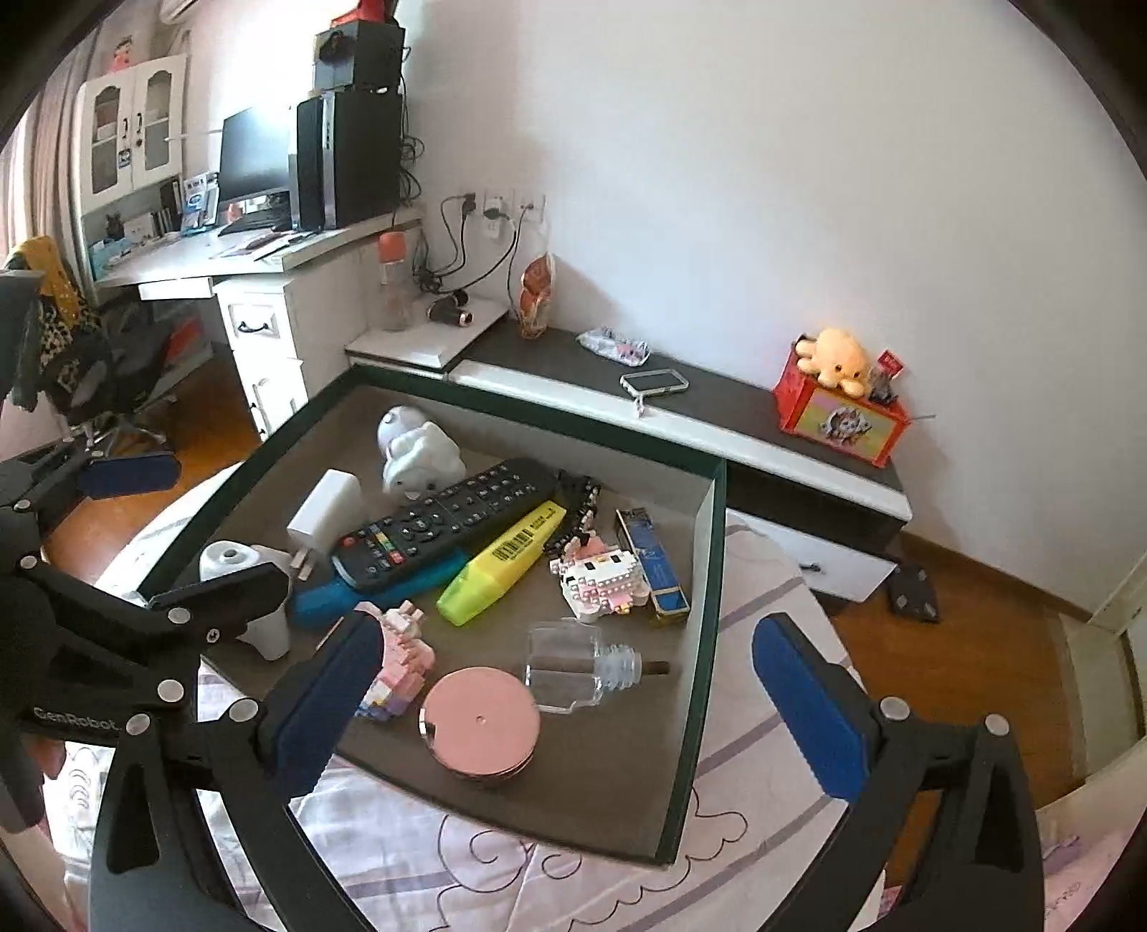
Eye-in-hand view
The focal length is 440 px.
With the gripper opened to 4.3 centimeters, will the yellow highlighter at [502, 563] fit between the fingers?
yep
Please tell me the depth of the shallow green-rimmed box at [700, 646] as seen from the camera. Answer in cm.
approximately 18.9 centimeters
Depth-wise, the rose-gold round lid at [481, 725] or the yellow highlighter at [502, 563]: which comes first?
the rose-gold round lid
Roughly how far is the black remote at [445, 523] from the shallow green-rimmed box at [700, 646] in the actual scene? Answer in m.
approximately 0.151 meters
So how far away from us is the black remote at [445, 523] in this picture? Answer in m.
approximately 0.244 meters
